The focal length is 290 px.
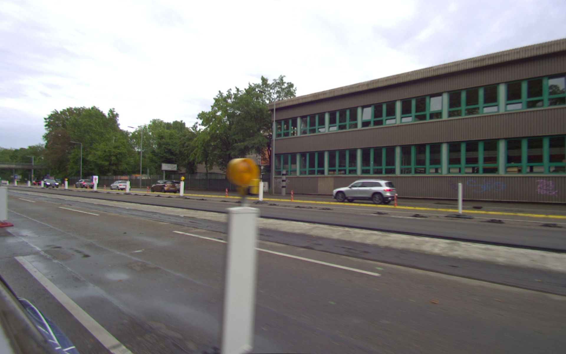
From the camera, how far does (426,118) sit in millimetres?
24104

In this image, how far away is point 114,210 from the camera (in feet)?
36.8

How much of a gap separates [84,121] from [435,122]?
82.1m

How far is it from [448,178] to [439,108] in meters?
5.49

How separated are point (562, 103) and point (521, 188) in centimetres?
574

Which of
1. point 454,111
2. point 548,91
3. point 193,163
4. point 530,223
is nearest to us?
point 530,223

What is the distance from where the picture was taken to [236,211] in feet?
38.7

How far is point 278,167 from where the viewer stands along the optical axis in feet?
112

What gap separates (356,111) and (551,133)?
60.1 feet

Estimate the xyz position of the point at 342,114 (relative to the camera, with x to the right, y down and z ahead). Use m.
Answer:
(7.49, -6.99, 34.21)

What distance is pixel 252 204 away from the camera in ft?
43.6

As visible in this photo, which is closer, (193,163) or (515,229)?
(515,229)

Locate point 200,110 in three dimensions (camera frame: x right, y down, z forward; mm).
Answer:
(-11566, -9373, 43552)

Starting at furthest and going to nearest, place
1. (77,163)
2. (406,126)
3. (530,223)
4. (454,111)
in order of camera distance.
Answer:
(77,163) → (406,126) → (454,111) → (530,223)

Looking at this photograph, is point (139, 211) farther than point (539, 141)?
No

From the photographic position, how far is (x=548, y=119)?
19.2 m

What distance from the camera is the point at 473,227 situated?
7.72m

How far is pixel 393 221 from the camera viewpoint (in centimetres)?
876

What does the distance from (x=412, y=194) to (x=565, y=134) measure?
10.1 meters

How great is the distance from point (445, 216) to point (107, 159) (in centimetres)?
6919

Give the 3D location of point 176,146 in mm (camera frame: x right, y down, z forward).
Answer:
(-17172, -4811, 49479)

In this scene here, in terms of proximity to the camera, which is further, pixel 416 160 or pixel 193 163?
pixel 193 163

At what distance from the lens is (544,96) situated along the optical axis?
19.5 metres
